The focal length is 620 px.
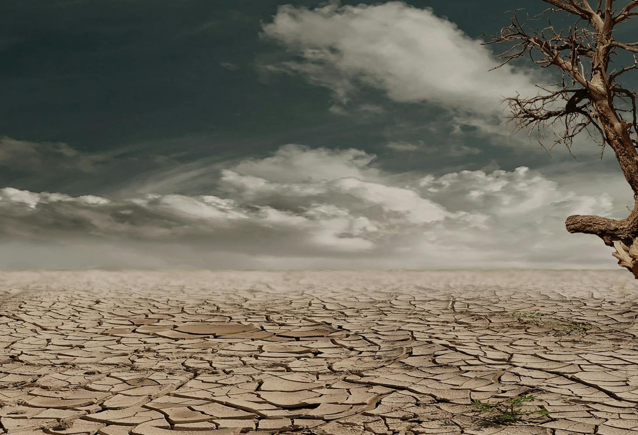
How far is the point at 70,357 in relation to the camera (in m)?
4.33

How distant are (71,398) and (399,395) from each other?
1.79m

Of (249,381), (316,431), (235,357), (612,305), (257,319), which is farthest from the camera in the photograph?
(612,305)

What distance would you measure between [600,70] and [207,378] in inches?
195

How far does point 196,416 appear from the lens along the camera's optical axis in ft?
9.97

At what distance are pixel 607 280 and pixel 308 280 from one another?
452 centimetres

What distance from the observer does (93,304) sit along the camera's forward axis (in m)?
6.87

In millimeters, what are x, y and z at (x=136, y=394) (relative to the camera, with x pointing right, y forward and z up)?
(-1011, 3404, -983)

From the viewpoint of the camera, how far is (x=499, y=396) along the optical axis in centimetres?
337

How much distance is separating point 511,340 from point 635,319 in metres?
1.94

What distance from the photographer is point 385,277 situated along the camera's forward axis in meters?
10.2

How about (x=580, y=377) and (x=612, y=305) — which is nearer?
(x=580, y=377)

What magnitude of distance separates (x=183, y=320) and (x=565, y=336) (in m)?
3.36

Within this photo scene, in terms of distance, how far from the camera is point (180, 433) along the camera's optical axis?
283cm

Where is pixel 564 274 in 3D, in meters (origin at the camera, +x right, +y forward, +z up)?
(4.04, 10.57, -0.93)

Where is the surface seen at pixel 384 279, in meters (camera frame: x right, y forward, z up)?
(1.02, 9.90, -0.97)

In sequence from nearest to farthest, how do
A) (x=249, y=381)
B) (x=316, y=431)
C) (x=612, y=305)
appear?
(x=316, y=431) < (x=249, y=381) < (x=612, y=305)

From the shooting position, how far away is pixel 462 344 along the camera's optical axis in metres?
4.73

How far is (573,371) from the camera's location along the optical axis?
397cm

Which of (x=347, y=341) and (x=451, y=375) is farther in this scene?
(x=347, y=341)

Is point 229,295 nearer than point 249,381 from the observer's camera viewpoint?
No

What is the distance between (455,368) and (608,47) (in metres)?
4.08

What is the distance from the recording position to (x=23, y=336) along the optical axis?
502cm
